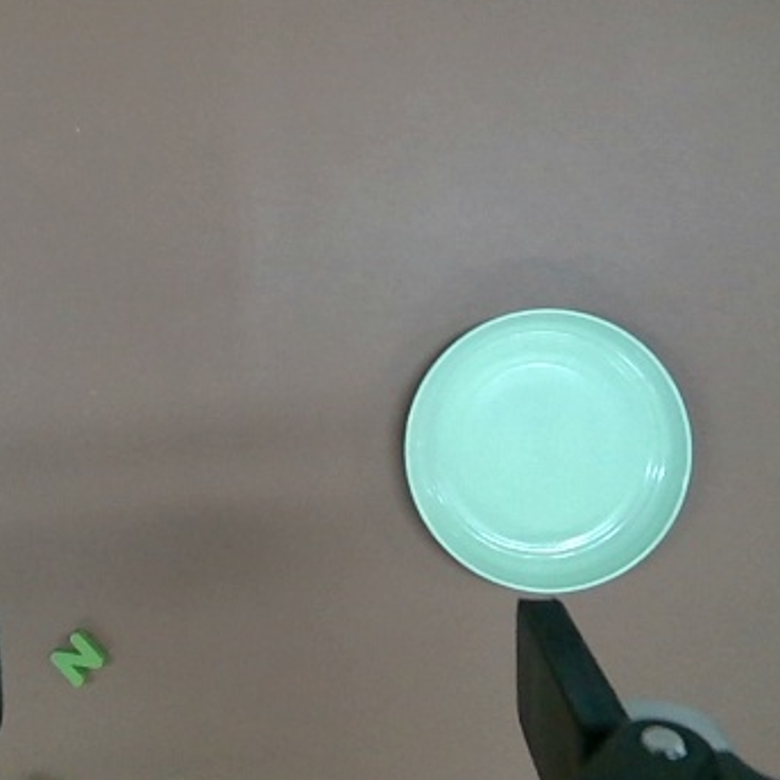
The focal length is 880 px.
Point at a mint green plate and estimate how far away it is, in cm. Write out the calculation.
Pixel: (549, 443)
Edge pixels: (407, 451), (690, 451)
Span in pixels = 690 - 407 = 283 px
Actual span: about 19.6 cm
Depth = focal length * actual span / span in pixels = 880 * 19.6 / 283 = 60.9 cm
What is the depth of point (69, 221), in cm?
65.4
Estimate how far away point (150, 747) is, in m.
0.645
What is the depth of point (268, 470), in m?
0.644
